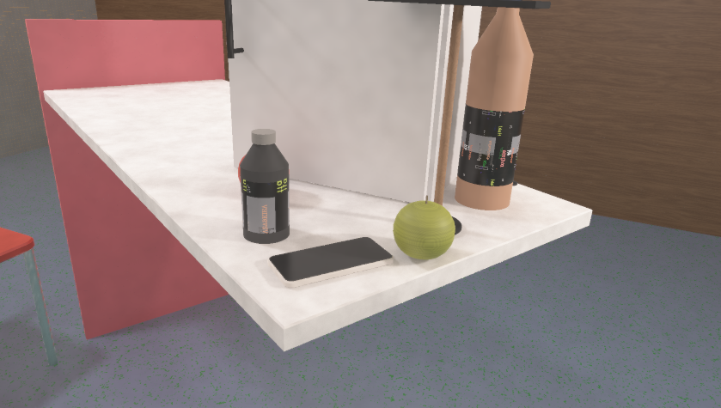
- Depth to the phone at column 328, row 261, please. Answer in cm. Round it. Use a full sentence.
- The estimated depth of the phone at column 328, row 261 from the camera is 61 centimetres.
- How far does the bottle at column 494, row 112 sit from the spot at pixel column 497, row 137? Answer in cm. Round it. Use a full sentence.
- The straight-line distance between the spot at pixel column 497, row 137 and the bottle at column 494, row 112 is 4 centimetres.
- Verify: the spot at pixel column 190, row 60 has smaller depth from the camera than the bottle at column 494, row 112.
- no
- closest to cam between the spot at pixel column 66, row 209 and the spot at pixel column 255, row 74? Use a full sentence.
- Between the spot at pixel column 66, row 209 and the spot at pixel column 255, row 74, the lens is nearest to the spot at pixel column 255, row 74.
